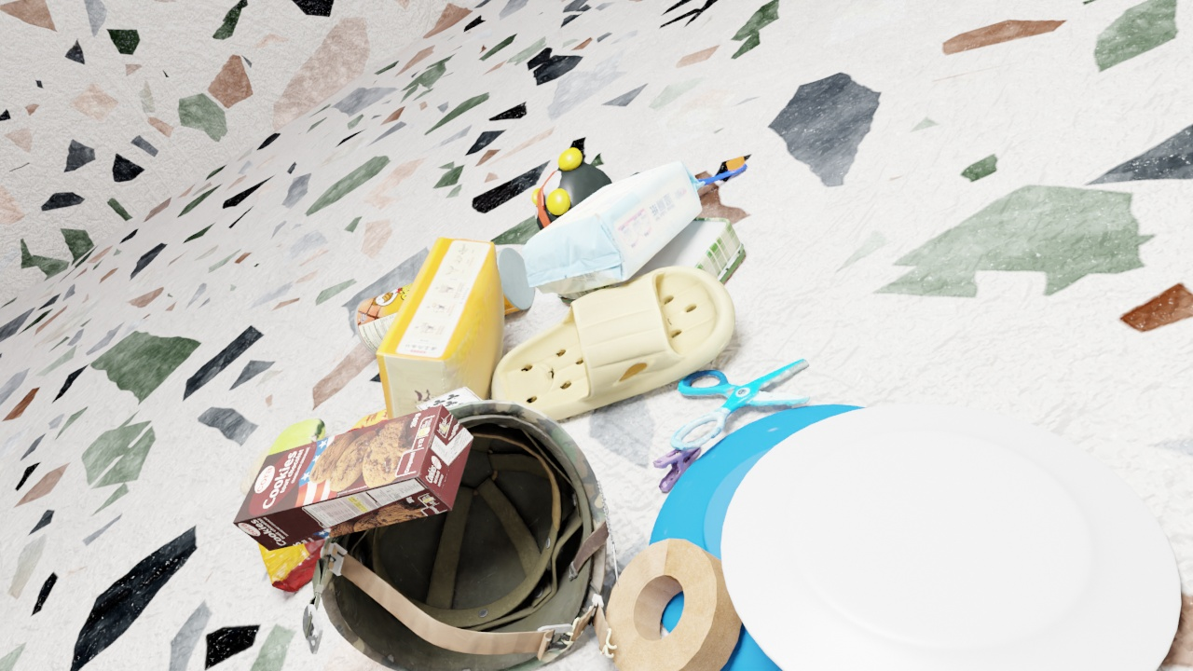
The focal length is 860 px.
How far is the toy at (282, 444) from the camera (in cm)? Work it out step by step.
Opposite edges: (241, 483), (324, 424)
Physical span across the line of sight ≈ 11.6 cm
Span in the image = √((324 - 241)² + (483 - 424)²) = 102 px
Depth = focal length × physical span / span in the image = 860 × 11.6 / 102 = 97.8 cm
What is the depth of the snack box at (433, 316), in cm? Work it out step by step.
Opposite edges: (439, 237), (439, 395)
Physical span across the line of sight ≈ 15.8 cm
Span in the image = 395 - 237 = 158 px
Depth = focal length × physical span / span in the image = 860 × 15.8 / 158 = 86.0 cm
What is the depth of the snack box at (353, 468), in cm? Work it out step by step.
Opposite edges: (236, 515), (468, 452)
Physical span across the line of sight ≈ 14.2 cm
Span in the image = √((468 - 236)² + (515 - 452)²) = 240 px
Depth = focal length × physical span / span in the image = 860 × 14.2 / 240 = 50.9 cm
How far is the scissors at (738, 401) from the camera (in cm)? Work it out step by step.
Opposite edges: (676, 449), (804, 397)
Physical span across the line of sight ≈ 11.5 cm
Span in the image = √((804 - 676)² + (449 - 397)²) = 138 px
Depth = focal length × physical span / span in the image = 860 × 11.5 / 138 = 71.7 cm
